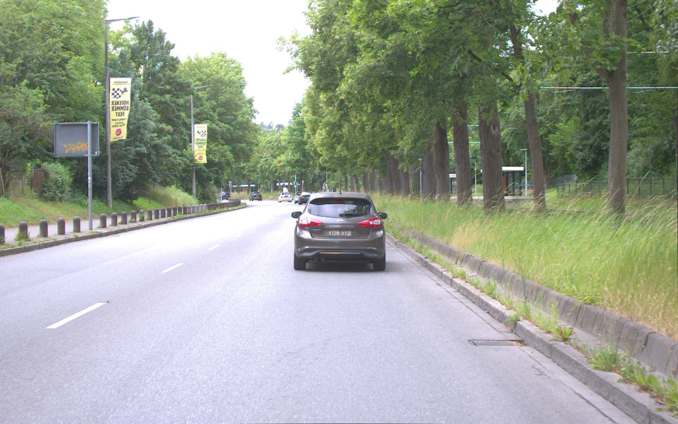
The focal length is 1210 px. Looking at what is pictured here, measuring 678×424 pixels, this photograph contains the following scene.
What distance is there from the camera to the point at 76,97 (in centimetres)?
6196

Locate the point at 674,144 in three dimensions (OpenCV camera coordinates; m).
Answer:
(18.84, -3.50, 67.41)

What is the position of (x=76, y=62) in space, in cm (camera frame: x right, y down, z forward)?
(-1353, -751, 6279)

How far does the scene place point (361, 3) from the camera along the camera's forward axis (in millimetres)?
33044

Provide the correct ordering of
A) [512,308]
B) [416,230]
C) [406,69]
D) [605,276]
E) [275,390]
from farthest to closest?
[416,230] → [406,69] → [512,308] → [605,276] → [275,390]

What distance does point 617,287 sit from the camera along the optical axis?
1147 centimetres

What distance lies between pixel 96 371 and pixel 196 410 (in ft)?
6.40

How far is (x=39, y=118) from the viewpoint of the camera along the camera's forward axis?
5228 cm

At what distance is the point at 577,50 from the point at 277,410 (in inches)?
486

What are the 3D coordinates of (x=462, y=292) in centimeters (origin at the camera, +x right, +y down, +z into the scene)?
(192, 129, 1857)

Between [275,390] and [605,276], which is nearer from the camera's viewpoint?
[275,390]

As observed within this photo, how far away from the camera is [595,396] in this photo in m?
9.09

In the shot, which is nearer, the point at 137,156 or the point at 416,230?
the point at 416,230

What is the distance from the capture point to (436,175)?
56.8 m

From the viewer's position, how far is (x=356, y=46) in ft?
109

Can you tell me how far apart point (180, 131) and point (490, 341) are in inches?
2621

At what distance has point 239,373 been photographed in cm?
1019

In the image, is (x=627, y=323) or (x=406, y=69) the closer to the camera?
(x=627, y=323)

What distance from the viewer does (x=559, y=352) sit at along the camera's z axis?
11.2 m

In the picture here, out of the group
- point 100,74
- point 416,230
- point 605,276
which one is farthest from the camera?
point 100,74

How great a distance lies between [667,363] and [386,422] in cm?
246

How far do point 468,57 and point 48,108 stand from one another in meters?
34.6

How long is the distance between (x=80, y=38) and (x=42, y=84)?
852 cm
